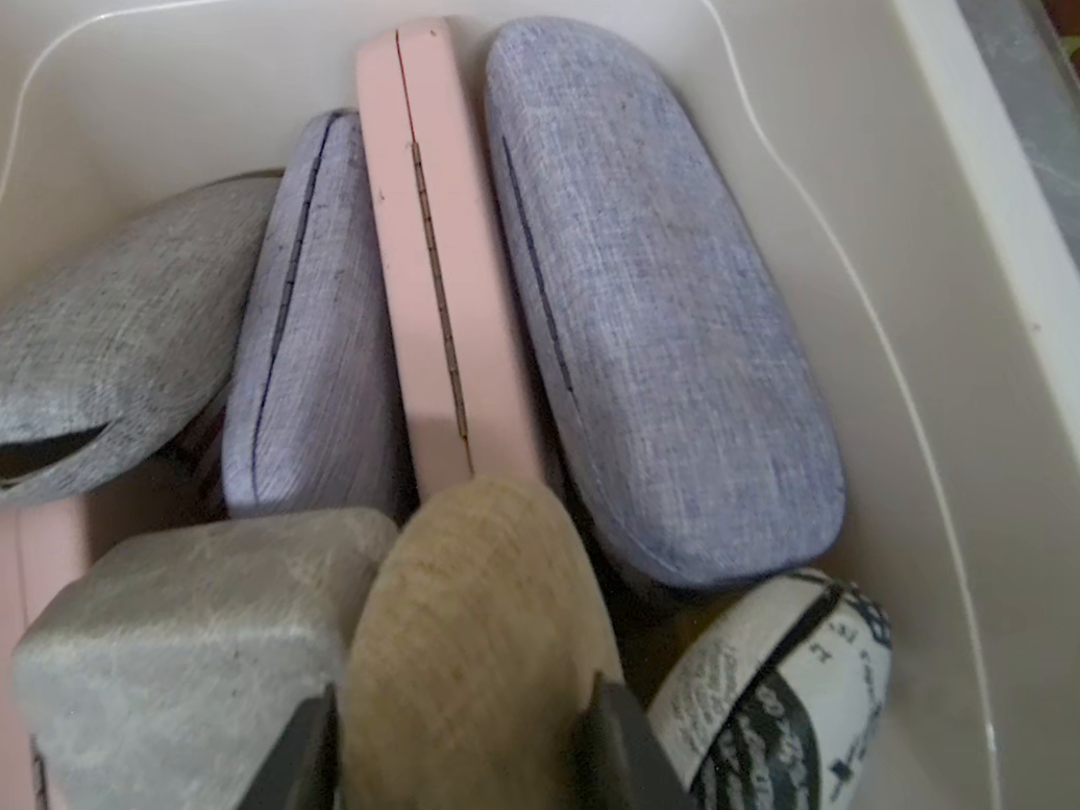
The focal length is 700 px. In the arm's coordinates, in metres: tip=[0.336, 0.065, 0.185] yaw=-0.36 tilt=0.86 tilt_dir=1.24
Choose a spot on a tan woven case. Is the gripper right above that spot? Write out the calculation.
Tan woven case: at (470, 582)
Going straight down, the gripper lands at: (443, 739)
Error right in the image ≈ 0.004 m
Error up in the image ≈ 0.018 m
Image right, in the arm's axes = (cos(yaw), sin(yaw)) = (cos(-0.36), sin(-0.36)) = (0.936, -0.352)
Image up, in the arm's axes = (-sin(yaw), cos(yaw)) = (0.352, 0.936)
Move = error right × image right + error up × image up = 0.004 × (0.936, -0.352) + 0.018 × (0.352, 0.936) = (0.010, 0.015) m
Target = tip + move = (0.336, 0.065) + (0.010, 0.015) = (0.346, 0.080) m
Distance to move = √(0.010² + 0.015²) = 0.018 m
Lined up (within 0.02 m)? 0.018 < 0.02, so yes
